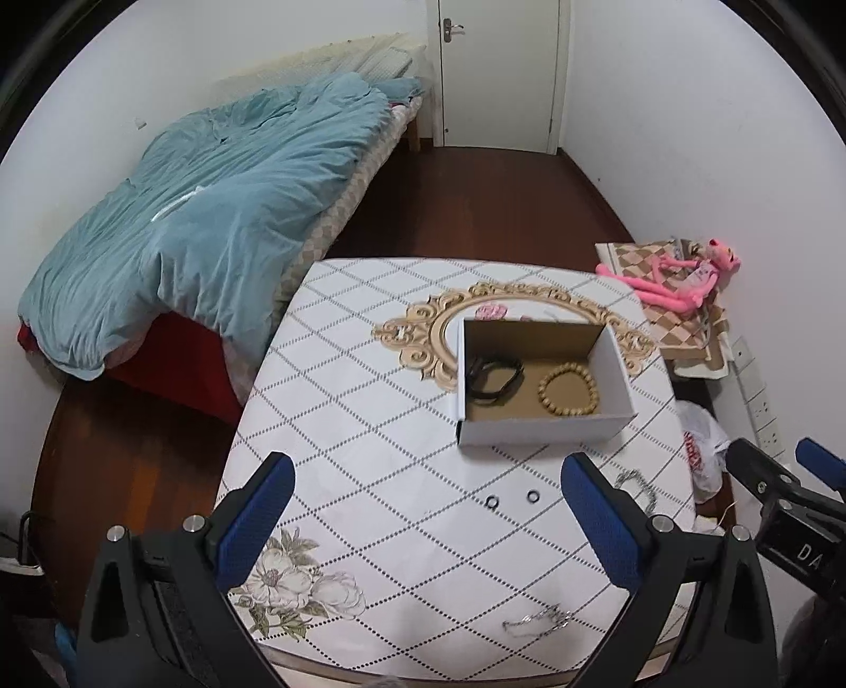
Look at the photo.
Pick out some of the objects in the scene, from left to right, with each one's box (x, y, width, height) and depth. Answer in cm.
1. white cardboard box: [457, 320, 180, 126], 36.6 cm
2. silver chain bracelet: [502, 604, 72, 34], 21.7 cm
3. brown checkered cushion: [609, 241, 98, 118], 67.1 cm

